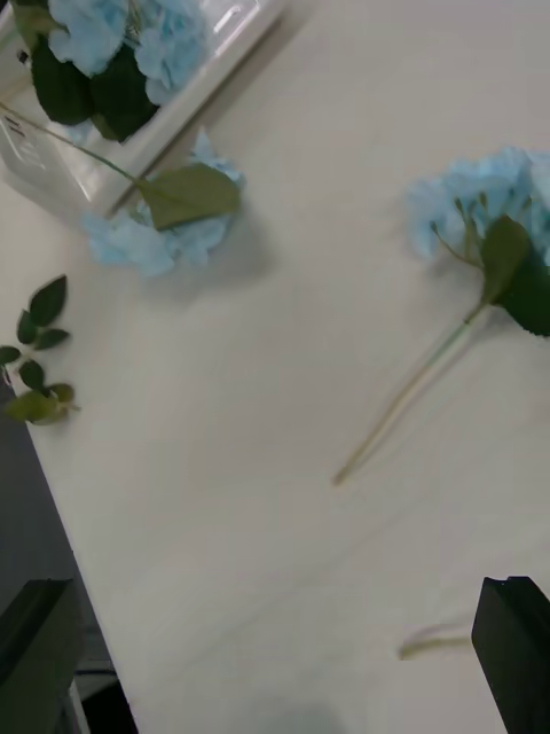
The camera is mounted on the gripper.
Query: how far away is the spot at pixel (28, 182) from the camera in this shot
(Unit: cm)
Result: The distance between the lens and the spot at pixel (28, 182) is 48.9 cm.
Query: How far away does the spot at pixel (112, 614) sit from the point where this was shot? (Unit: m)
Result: The camera sees the spot at pixel (112, 614) at a depth of 0.461 m.
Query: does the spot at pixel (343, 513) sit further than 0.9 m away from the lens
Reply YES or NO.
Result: NO
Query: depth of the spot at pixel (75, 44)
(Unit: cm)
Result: The distance from the camera to the spot at pixel (75, 44) is 48.8 cm.
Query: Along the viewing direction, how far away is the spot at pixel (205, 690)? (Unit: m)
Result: The distance between the lens and the spot at pixel (205, 690) is 0.398 m.
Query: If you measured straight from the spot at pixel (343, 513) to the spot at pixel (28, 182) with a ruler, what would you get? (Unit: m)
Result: The distance separating the spot at pixel (343, 513) and the spot at pixel (28, 182) is roughly 0.473 m.
